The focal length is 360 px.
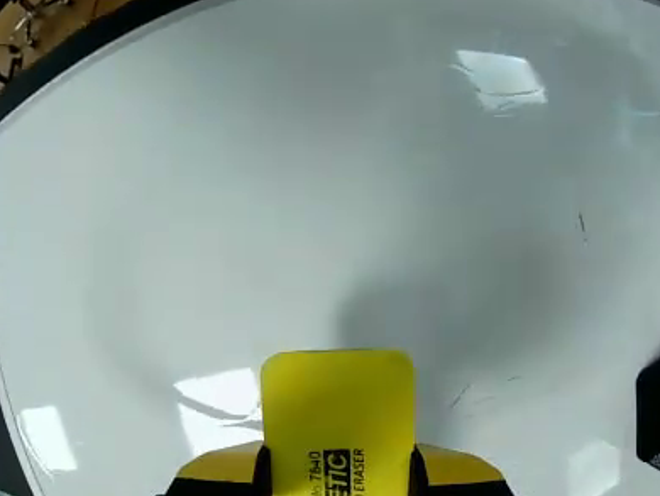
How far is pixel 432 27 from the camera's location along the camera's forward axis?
7.97 inches

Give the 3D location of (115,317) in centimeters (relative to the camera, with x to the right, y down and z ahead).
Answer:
(-13.0, 3.8, 18.5)

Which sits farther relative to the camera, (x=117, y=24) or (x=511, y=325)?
(x=117, y=24)

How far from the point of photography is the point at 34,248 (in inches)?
7.78

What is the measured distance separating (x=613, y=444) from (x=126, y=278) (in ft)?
1.085

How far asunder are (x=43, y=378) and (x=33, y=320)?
4.2 cm

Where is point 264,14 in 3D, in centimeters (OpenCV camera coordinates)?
(-4.6, -16.8, 21.2)

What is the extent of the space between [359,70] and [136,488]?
0.984 feet

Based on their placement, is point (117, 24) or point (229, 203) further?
point (117, 24)

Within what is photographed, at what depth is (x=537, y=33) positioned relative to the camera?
7.86 inches

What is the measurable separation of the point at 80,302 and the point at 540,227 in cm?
28.5

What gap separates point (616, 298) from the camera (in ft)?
0.553

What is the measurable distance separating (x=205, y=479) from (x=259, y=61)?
0.222 meters

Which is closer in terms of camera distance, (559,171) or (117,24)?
(559,171)

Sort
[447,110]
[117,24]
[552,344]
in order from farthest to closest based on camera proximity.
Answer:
[117,24], [447,110], [552,344]

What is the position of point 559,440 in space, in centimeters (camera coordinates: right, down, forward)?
(13.8, 11.1, 15.8)

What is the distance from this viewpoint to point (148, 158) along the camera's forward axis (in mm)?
199

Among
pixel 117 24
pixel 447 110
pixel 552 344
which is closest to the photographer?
pixel 552 344

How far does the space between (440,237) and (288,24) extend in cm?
17.3

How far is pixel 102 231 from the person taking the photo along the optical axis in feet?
0.637

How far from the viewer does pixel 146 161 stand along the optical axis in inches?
7.82

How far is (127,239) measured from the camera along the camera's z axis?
0.192 meters

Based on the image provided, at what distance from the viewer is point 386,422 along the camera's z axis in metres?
0.096
